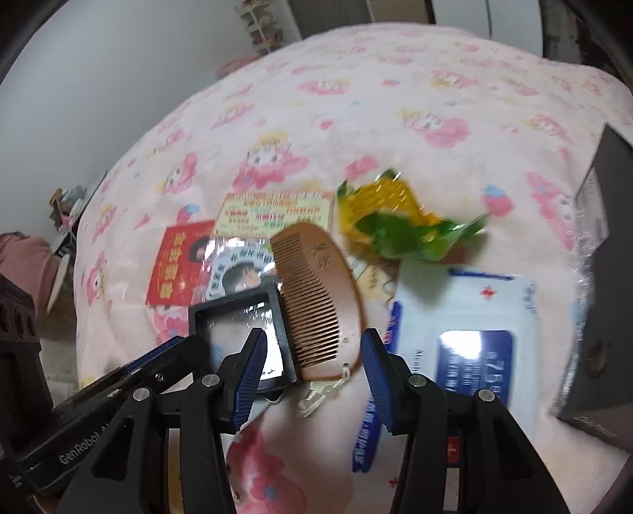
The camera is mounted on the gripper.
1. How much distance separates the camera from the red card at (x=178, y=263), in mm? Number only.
202
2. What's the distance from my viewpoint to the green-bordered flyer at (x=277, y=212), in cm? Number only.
21
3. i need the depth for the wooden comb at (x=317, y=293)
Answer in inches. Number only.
6
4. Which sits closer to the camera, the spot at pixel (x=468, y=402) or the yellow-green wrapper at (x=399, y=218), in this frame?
spot at pixel (x=468, y=402)
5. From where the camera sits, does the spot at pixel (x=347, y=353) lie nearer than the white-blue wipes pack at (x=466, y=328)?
no
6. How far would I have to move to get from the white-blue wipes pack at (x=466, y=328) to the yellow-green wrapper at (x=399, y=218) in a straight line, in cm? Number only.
7
